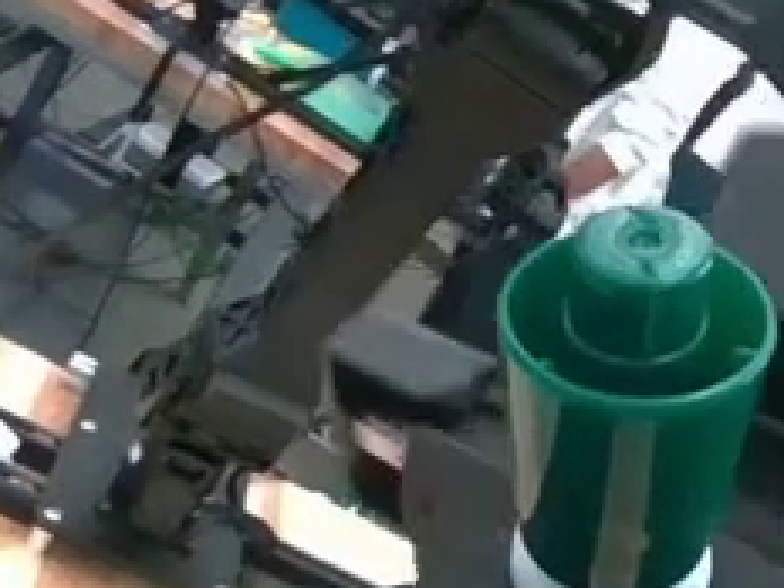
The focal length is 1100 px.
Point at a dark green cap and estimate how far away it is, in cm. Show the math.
Location: (637, 315)
Edge pixels: (508, 403), (755, 403)
Apparent size = 755 - 508 = 247 px
True size ≈ 1.7 cm
Distance = focal length · true size / apparent size = 1100 · 1.7 / 247 = 7.6 cm
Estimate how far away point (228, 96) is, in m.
1.704
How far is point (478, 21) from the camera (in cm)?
47.7
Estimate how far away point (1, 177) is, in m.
2.437
